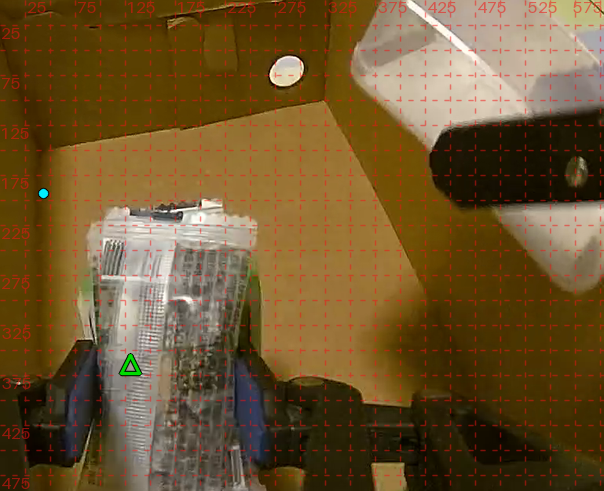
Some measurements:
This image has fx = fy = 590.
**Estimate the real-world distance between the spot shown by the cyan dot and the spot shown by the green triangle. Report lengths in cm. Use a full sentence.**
The actual distance between the spot shown by the cyan dot and the spot shown by the green triangle is close to 24.9 cm.

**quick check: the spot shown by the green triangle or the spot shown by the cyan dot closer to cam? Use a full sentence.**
For the spot shown by the green triangle versus the spot shown by the cyan dot, closer to the camera is the spot shown by the green triangle.

